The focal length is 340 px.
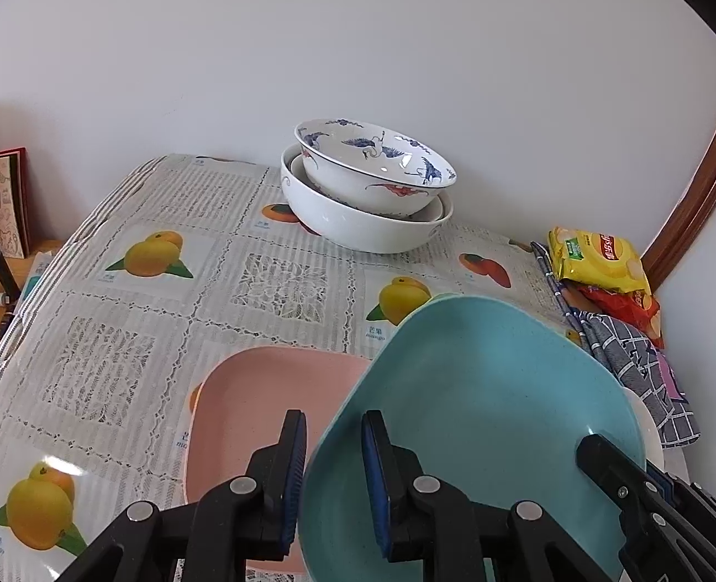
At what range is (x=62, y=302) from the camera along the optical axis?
8.35 inches

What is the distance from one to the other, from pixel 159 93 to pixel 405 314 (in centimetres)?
45.1

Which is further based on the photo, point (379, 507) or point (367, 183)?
point (367, 183)

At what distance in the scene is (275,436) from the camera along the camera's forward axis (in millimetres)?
196

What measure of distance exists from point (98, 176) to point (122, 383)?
1.452 feet

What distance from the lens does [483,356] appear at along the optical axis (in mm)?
154

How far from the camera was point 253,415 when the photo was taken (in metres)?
0.200

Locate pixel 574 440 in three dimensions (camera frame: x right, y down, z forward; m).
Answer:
(0.112, 0.071, 0.135)

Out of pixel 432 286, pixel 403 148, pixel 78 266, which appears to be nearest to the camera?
pixel 78 266

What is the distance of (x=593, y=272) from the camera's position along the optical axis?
0.435 metres

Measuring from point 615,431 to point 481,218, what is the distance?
0.459m

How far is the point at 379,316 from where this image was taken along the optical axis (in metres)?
0.305

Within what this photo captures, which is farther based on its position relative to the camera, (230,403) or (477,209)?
(477,209)

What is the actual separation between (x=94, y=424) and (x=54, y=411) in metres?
0.037

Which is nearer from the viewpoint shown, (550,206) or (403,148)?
(403,148)

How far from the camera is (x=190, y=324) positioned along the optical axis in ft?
0.790

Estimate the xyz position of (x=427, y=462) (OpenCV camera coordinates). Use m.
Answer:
(0.030, 0.070, 0.126)

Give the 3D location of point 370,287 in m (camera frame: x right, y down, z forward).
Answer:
(0.012, -0.004, 0.325)

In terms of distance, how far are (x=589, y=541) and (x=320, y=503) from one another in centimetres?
12.9

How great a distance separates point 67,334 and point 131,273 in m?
0.082

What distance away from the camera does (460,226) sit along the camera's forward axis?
50.5 centimetres

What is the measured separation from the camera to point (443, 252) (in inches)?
16.80

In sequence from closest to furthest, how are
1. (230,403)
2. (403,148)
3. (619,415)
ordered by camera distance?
(619,415), (230,403), (403,148)
